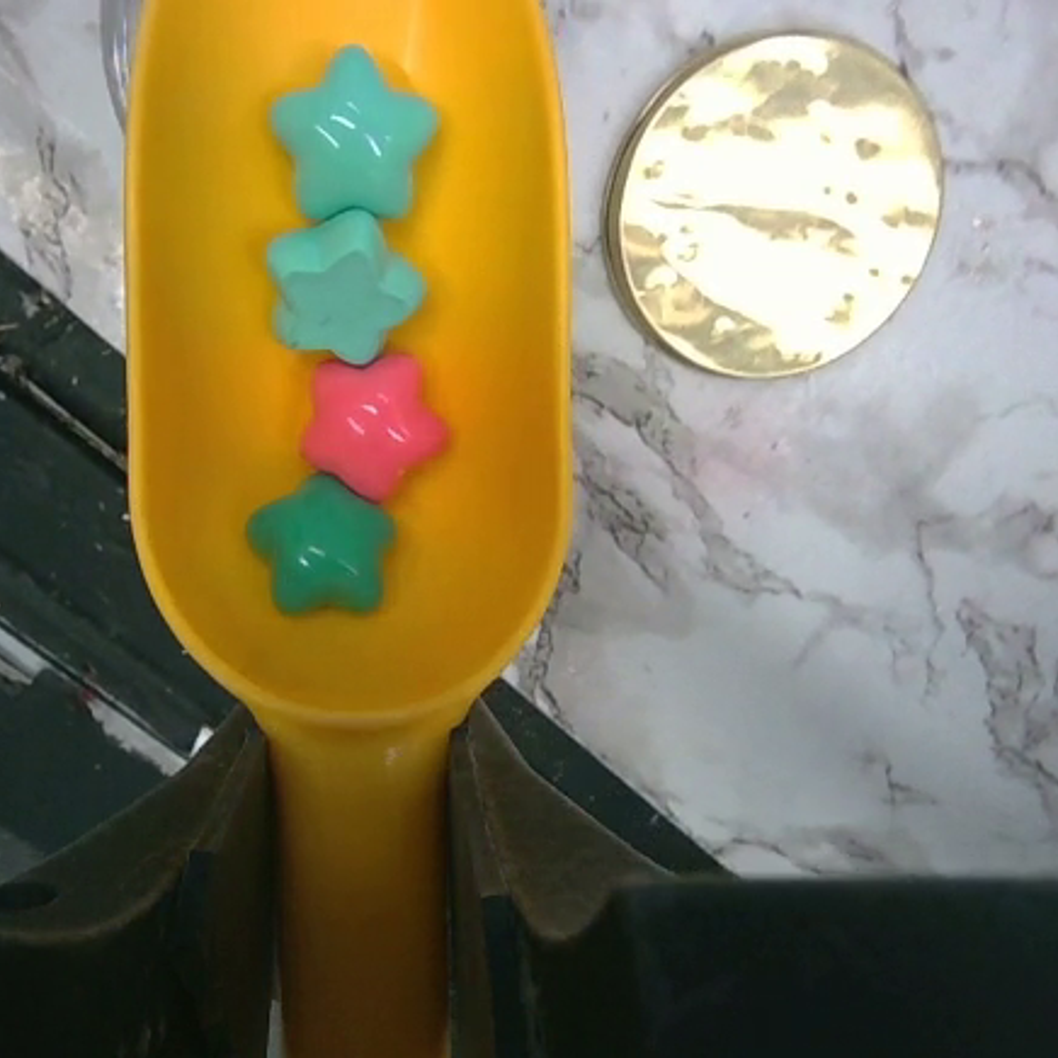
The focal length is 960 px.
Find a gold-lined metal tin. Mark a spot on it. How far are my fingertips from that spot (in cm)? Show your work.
Where the fingertips would meet: at (373, 714), depth ≈ 14.9 cm
Gold-lined metal tin: at (777, 175), depth ≈ 23.6 cm
Forward = object depth - fingertip depth = 23.6 - 14.9 = 8.7 cm
Right of the fingertips ≈ 9.8 cm
Down from the fingertips ≈ -12.3 cm
Total distance = √(forward² + right² + down²) = √(8.7² + 9.8² + (-12.3)²) = 18.0 cm
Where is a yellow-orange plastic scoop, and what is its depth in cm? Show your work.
Pixel: (357, 697)
Edges: (149, 583), (554, 579)
Span in pixels = √((554 - 149)² + (583 - 579)²) = 405 px
Actual span ≈ 5.4 cm
Depth = focal length × actual span / span in pixels = 960 × 5.4 / 405 = 12.8 cm
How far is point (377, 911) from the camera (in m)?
0.123
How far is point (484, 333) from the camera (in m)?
0.141
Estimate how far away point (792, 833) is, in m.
0.324
